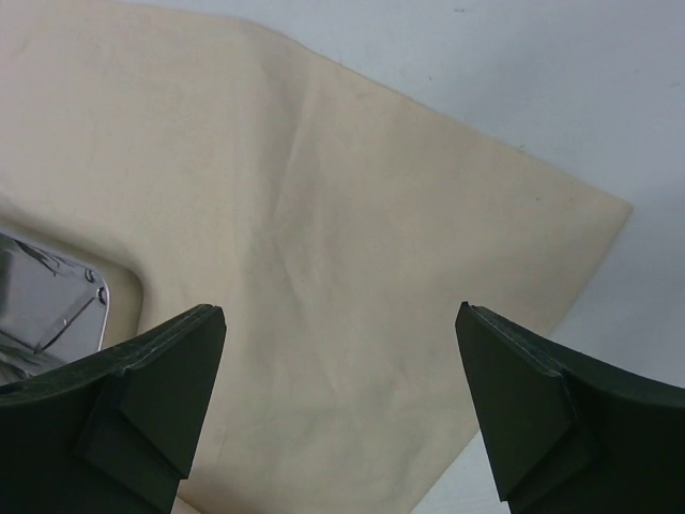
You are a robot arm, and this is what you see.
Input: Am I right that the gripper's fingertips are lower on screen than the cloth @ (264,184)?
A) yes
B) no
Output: A) yes
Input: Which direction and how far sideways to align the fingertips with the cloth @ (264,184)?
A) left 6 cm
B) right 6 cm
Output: A) left 6 cm
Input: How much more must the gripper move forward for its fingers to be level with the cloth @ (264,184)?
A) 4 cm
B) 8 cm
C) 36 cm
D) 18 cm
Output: D) 18 cm
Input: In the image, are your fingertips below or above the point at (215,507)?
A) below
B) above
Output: B) above
